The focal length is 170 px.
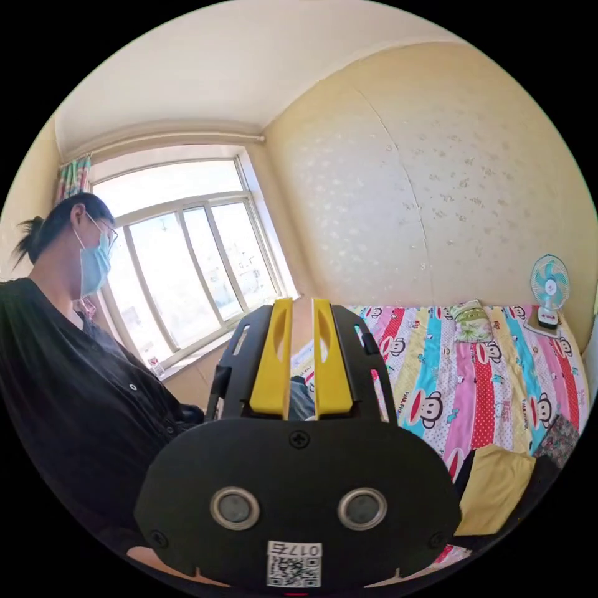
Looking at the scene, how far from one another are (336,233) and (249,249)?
1042 millimetres

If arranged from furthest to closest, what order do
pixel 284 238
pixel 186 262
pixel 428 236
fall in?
pixel 284 238 → pixel 186 262 → pixel 428 236

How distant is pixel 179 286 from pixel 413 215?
2.243m

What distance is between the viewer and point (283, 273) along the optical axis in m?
2.138

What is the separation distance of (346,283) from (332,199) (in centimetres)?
93.9

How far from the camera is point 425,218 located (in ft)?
3.579

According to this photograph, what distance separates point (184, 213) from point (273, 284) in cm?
136.7

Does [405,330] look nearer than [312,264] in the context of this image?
Yes

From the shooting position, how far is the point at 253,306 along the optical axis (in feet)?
6.497

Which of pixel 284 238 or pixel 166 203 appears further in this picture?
pixel 284 238

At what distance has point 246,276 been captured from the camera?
6.487 feet

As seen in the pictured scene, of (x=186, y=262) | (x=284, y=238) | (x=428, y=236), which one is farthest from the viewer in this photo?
(x=284, y=238)

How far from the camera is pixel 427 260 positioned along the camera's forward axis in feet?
4.031

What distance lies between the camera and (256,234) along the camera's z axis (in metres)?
2.034

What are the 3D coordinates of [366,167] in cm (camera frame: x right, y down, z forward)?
(60.1, -122.9, 119.6)

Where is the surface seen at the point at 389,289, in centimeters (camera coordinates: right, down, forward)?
(90.4, -14.1, 159.7)

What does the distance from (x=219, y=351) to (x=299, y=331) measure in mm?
964

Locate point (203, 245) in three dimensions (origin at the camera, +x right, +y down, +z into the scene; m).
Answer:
(-1.029, -0.626, 1.609)

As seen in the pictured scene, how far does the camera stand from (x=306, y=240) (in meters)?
2.058

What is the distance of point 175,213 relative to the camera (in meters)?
1.377

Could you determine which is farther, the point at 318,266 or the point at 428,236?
the point at 318,266

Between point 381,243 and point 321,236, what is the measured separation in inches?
27.85

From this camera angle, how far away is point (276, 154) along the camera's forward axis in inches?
66.82
